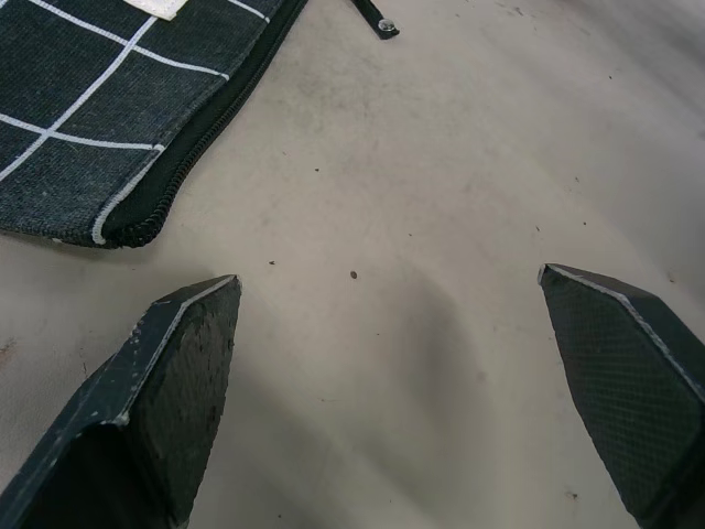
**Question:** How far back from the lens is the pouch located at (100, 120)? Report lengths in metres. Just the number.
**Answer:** 0.115

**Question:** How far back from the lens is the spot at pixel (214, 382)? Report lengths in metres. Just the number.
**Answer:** 0.087

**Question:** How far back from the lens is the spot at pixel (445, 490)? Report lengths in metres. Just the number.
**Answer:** 0.109

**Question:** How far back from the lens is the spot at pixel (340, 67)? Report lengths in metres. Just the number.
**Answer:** 0.175

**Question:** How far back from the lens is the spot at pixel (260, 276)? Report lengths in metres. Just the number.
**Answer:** 0.121

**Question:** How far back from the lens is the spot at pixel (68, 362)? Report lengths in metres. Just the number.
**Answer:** 0.095

